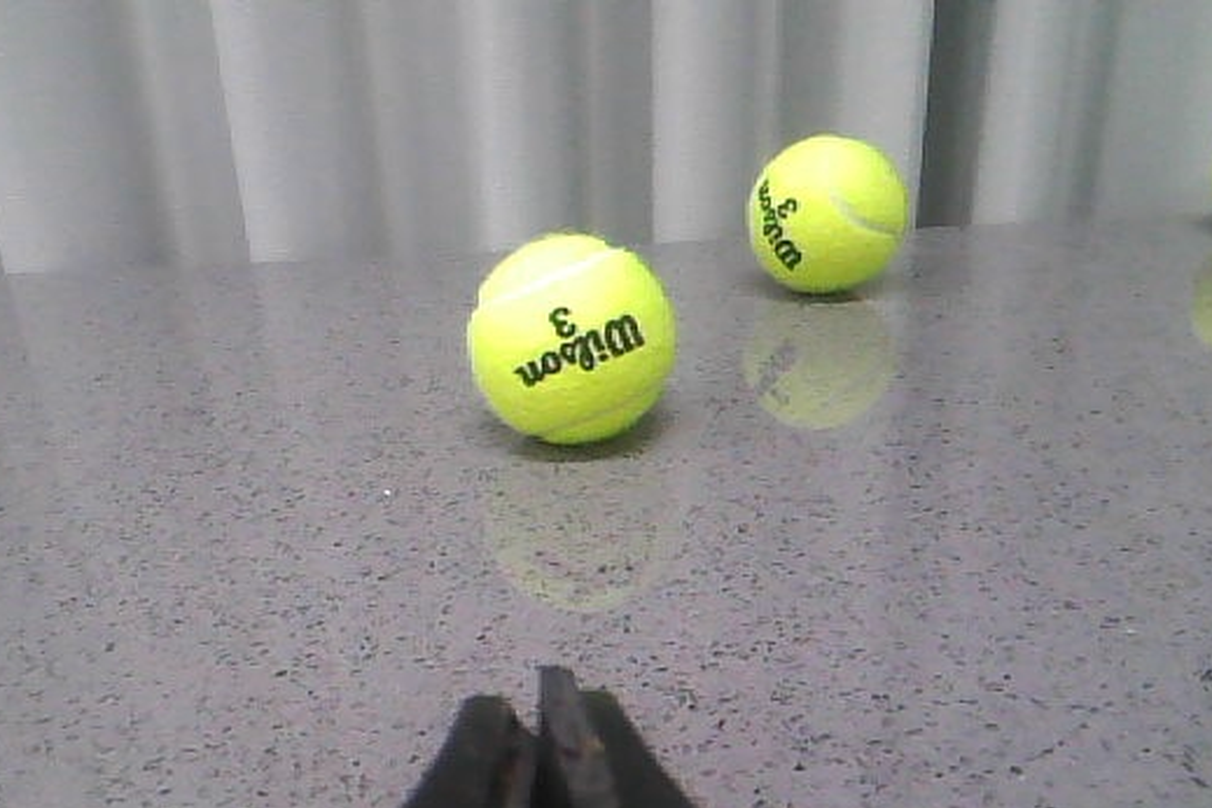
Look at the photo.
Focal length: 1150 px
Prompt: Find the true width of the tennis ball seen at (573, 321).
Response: It measures about 61 mm.

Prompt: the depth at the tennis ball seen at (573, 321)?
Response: The tennis ball seen at (573, 321) sits about 333 mm away.

